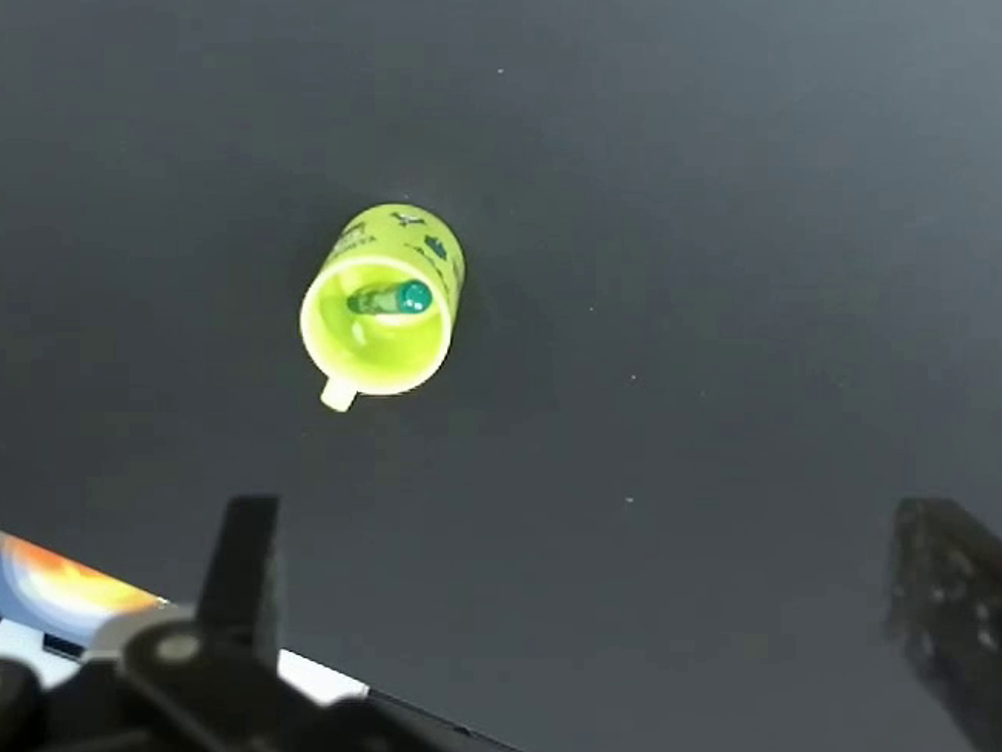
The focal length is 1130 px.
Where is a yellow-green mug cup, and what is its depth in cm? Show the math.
Pixel: (378, 356)
Edge pixels: (360, 392), (403, 204)
Size in the image = √((403 - 360)² + (392 - 204)²) = 193 px
Real size ≈ 11.9 cm
Depth = focal length × real size / size in the image = 1130 × 11.9 / 193 = 69.7 cm
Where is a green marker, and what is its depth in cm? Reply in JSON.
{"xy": [392, 297], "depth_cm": 63.0}
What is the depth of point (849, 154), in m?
0.650
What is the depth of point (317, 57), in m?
0.669
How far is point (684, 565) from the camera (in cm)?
80.8
